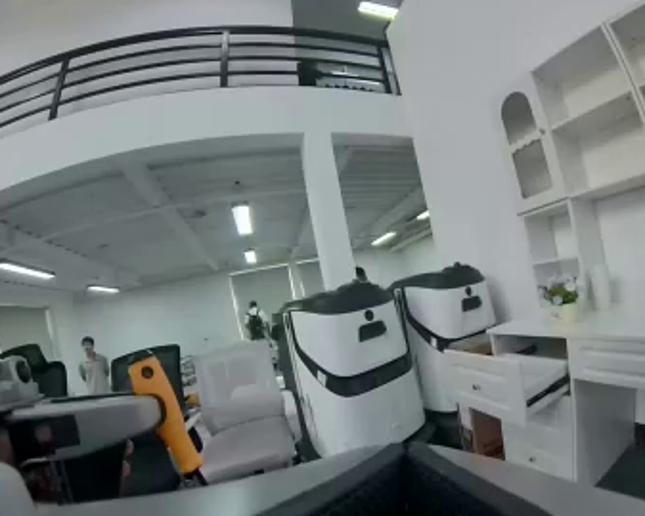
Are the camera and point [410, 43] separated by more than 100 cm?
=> yes
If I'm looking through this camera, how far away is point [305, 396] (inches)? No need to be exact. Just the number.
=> 53
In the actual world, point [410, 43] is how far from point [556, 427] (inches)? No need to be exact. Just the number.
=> 121
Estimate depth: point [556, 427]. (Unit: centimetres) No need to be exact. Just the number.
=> 70
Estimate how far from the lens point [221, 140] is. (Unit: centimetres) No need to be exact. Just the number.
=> 223
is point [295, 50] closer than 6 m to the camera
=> yes
